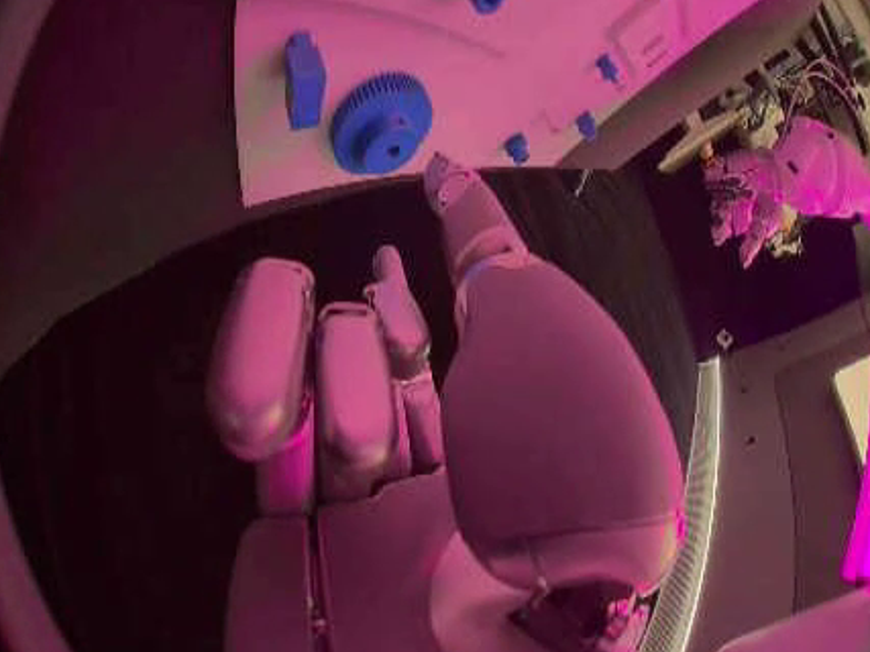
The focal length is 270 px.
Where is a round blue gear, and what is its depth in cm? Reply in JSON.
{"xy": [382, 123], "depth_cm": 12.8}
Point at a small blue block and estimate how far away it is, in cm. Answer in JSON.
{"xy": [302, 62], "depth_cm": 7.3}
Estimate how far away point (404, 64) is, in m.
0.12
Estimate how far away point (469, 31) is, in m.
0.10
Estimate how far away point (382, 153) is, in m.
0.14
